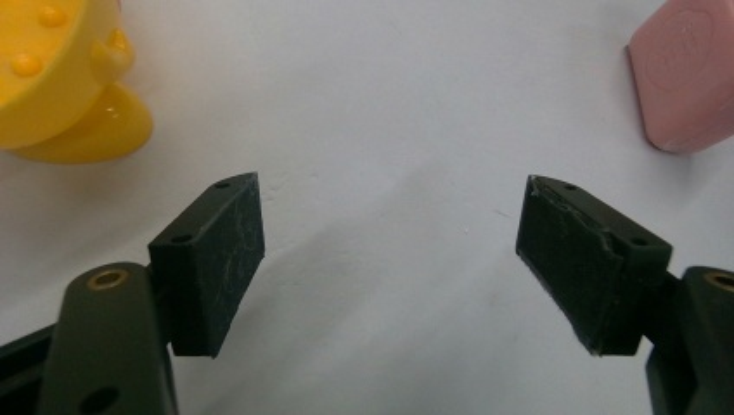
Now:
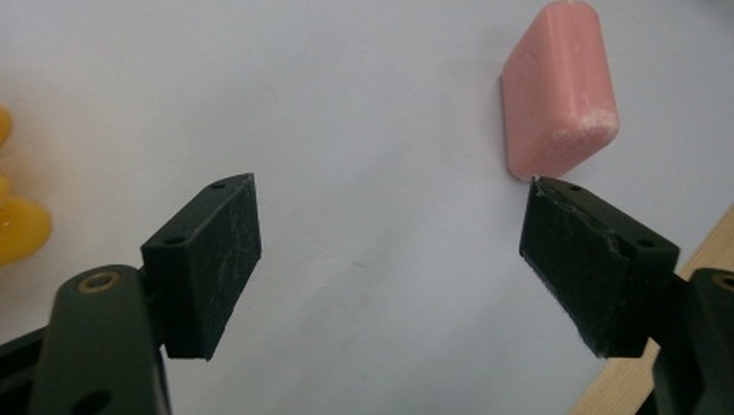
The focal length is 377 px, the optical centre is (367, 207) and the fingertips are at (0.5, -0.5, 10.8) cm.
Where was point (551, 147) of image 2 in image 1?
[730, 101]
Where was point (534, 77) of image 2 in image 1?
[700, 31]
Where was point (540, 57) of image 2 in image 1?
[712, 11]
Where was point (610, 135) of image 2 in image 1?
out of view
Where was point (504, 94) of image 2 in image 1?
[635, 61]
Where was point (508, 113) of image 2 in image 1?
[645, 78]
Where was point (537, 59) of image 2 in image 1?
[706, 13]
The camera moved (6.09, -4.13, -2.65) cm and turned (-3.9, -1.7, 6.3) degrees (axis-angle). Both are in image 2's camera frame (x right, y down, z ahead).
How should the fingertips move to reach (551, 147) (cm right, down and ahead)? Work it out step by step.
In image 1: (730, 101)
Lens distortion: small
Without the rotation = (730, 101) rotated by (3.9, 1.7, -6.3) degrees = (746, 27)
Shift in x = 746 - 551 = 195 px
Pixels from centre = 746 - 367 = 379 px
Depth = (focal length * move right - pixels from centre * move ahead) / shift = (377 * 6.09 - 379 * (-2.65)) / 195 = (2295.93 - (-1004.35)) / 195 = 3300.28 / 195 = 16.9 cm
Right of the camera = (x - centre x) * depth / focal length = (551 - 367) * 16.9 / 377 = 8.2 cm
Down from the camera = (y - centre y) * depth / focal length = (147 - 207) * 16.9 / 377 = -2.7 cm
From the fingertips = (right, down, depth) - fingertips = (8.2, -2.7, 16.9) - (0.5, -0.5, 10.8) = (7.7, -2.2, 6.1) cm
Would closing now pinch that exact spot? no
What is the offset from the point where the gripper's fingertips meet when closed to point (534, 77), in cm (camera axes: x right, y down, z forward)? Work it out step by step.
In image 1: (700, 31)
Lens distortion: small
Without the rotation = (700, 31) rotated by (3.9, 1.7, -6.3) degrees = (710, -46)
Shift in x = 710 - 534 = 176 px
Pixels from centre = 710 - 367 = 343 px
Depth = (focal length * move right - pixels from centre * move ahead) / shift = (377 * 6.09 - 343 * (-2.65)) / 176 = (2295.93 - (-908.95)) / 176 = 3204.88 / 176 = 18.2 cm
Right of the camera = (x - centre x) * depth / focal length = (534 - 367) * 18.2 / 377 = 8.1 cm
Down from the camera = (y - centre y) * depth / focal length = (77 - 207) * 18.2 / 377 = -6.3 cm
From the fingertips = (right, down, depth) - fingertips = (8.1, -6.3, 18.2) - (0.5, -0.5, 10.8) = (7.6, -5.8, 7.4) cm
Would closing now pinch that exact spot? no
